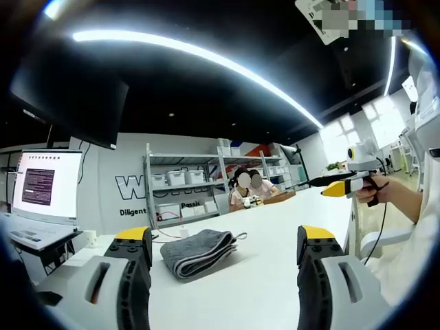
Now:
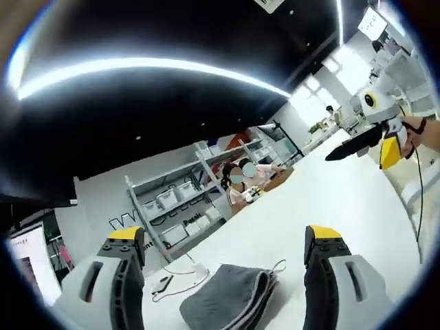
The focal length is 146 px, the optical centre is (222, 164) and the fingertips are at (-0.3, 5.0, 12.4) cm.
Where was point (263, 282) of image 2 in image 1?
[227, 239]
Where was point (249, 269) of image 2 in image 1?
[222, 232]
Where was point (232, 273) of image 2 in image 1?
[210, 233]
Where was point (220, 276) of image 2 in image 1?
[201, 234]
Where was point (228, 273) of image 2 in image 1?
[207, 233]
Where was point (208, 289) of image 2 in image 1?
[189, 239]
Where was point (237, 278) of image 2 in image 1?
[212, 235]
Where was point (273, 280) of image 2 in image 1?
[234, 242]
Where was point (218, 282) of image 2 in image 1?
[199, 236]
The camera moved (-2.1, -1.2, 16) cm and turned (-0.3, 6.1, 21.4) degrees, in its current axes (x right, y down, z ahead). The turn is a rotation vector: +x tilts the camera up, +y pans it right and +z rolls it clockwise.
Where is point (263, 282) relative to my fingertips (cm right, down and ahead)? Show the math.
Match in image 1: (227, 239)
Lens distortion: too large to triangulate
Depth by eye ≈ 16.6 cm
Right of the camera ≈ 6.4 cm
Down from the camera ≈ 18.5 cm
Offset = (right, down, depth) - fingertips = (6.4, 18.5, 16.6) - (-0.3, 5.0, 12.4) = (6.7, 13.5, 4.2) cm
Is that point where the fingertips would close? no
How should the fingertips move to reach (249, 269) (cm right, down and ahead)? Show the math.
Match in image 1: (222, 232)
Lens distortion: too large to triangulate
Depth by eye ≈ 21.6 cm
Right of the camera ≈ 5.0 cm
Down from the camera ≈ 19.6 cm
Offset = (right, down, depth) - fingertips = (5.0, 19.6, 21.6) - (-0.3, 5.0, 12.4) = (5.3, 14.6, 9.2) cm
Is that point where the fingertips would close? no
